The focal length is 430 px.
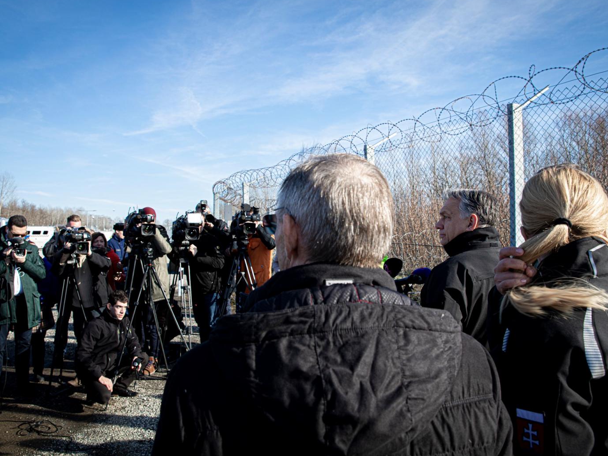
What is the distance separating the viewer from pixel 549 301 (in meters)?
1.20

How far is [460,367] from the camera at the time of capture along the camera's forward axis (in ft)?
3.19

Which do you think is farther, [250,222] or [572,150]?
[250,222]

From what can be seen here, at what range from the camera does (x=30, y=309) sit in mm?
4547

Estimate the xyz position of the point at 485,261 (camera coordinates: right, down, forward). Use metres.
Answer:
(1.00, 0.19, 2.40)

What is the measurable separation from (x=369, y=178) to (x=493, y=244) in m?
1.76

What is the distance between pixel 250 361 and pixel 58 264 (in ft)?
15.1

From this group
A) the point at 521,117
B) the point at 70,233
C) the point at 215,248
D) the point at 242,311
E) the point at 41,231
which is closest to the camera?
the point at 242,311

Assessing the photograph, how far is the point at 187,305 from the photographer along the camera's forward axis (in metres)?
9.50

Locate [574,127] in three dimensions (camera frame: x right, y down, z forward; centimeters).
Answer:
(248, -92, 401)

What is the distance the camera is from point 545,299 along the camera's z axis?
1208 mm

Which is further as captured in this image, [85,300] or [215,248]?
[215,248]

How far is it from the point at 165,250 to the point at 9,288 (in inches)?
62.3

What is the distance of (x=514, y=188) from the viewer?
12.2 feet

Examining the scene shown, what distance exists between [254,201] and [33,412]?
5199mm

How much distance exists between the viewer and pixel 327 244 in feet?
3.48

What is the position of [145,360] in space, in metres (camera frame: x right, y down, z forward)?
(-1.70, 1.42, 4.60)

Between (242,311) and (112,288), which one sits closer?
(242,311)

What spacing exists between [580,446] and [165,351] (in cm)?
508

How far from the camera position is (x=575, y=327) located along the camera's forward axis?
1.21 meters

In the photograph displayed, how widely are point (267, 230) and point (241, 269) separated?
0.59 meters

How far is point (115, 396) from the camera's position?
14.6 ft

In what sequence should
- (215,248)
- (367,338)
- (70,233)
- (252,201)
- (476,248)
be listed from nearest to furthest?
1. (367,338)
2. (476,248)
3. (70,233)
4. (215,248)
5. (252,201)
